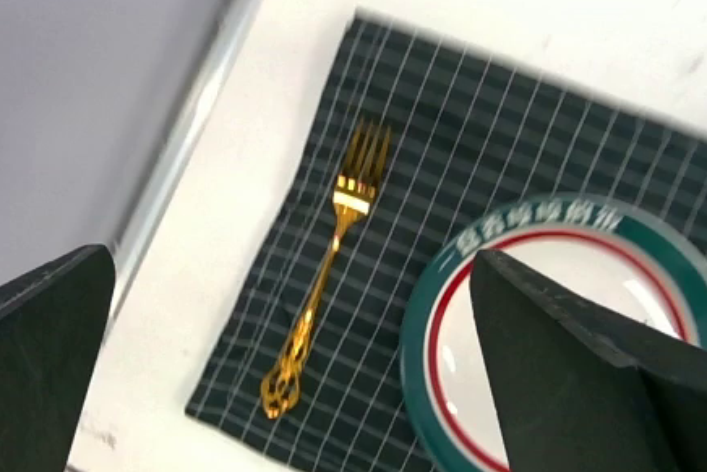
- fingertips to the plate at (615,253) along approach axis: 0.13 m
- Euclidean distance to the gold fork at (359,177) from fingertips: 0.27 m
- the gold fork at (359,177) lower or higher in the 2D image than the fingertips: Higher
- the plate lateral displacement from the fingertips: Right by 0.19 m
